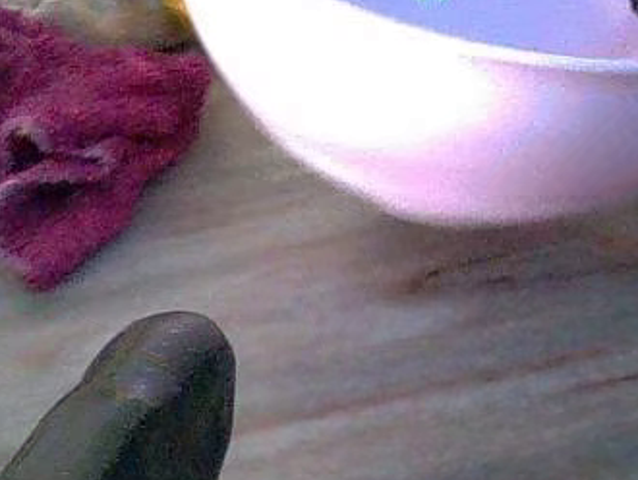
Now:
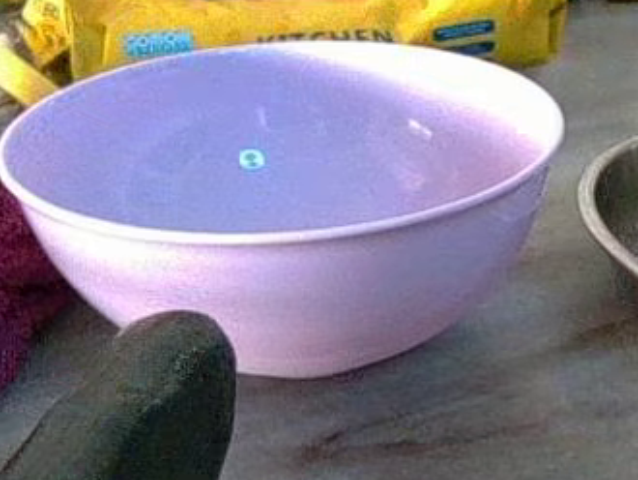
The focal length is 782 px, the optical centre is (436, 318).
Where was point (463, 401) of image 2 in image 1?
[560, 243]
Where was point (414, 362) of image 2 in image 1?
hidden
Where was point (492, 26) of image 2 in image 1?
out of view
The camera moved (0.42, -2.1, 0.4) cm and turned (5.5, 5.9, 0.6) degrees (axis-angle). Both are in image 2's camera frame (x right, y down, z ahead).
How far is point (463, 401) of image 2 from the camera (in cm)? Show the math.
Same point in image 1: (560, 243)
Lens distortion: small
Corrected for the turn = (560, 243) rotated by (-5.5, -5.9, -0.6) degrees = (478, 318)
Shift in y = 318 − 401 = -83 px
Pixels from centre = 318 − 318 = 0 px
Depth = (focal length × move down − pixels from centre × move ahead) ÷ shift = (782 × (-2.1) − 0 × 0.4) ÷ (-83) = (-1642.2 − 0) ÷ (-83) = -1642.2 ÷ (-83) = 19.8 cm
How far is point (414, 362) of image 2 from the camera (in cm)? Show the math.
Same point in image 1: hidden, so can't triangulate
Depth ≈ 21.1 cm
